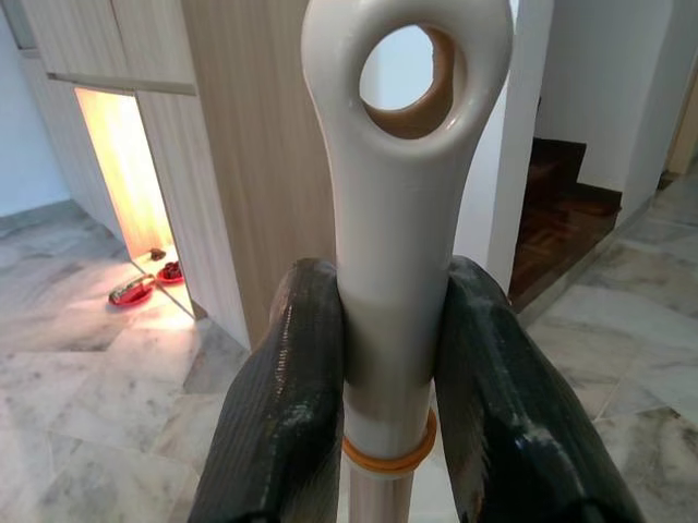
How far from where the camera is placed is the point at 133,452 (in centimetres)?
104.6

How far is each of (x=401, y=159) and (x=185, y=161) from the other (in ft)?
3.616

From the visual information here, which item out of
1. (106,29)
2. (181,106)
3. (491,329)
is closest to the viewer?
(491,329)

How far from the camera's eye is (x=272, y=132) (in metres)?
1.045

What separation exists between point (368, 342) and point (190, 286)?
1430 millimetres

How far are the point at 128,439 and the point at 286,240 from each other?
2.055ft

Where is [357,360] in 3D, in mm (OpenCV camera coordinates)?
(1, 20, 86)

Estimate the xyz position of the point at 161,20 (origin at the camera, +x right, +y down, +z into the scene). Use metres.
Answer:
(-0.390, -0.494, 0.907)

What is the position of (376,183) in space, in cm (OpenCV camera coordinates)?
(0.4, -1.1, 6.5)

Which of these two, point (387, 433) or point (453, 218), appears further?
point (387, 433)

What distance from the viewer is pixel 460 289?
82mm

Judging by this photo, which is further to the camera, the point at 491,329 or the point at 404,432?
the point at 404,432

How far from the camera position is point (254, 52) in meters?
0.959

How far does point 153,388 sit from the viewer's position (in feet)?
4.008

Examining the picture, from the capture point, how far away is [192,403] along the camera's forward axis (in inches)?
45.96

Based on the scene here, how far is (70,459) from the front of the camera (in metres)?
1.039

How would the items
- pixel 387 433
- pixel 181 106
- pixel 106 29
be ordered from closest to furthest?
pixel 387 433, pixel 181 106, pixel 106 29

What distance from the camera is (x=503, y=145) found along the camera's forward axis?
95.2 centimetres

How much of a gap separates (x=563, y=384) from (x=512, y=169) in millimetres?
1031

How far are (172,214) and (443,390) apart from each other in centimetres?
131.6

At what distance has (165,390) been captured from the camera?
3.987ft

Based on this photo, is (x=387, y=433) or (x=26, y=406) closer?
(x=387, y=433)

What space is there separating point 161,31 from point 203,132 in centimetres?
22.3
